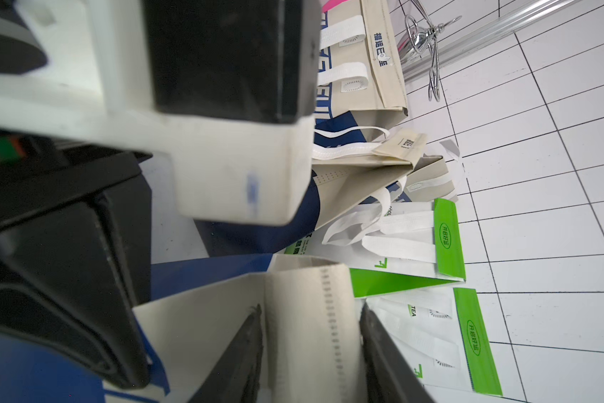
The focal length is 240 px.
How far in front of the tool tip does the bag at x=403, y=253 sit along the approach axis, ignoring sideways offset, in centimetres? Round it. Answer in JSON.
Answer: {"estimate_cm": 18}
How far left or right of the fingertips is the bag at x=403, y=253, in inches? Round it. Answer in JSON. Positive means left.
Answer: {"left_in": -5}
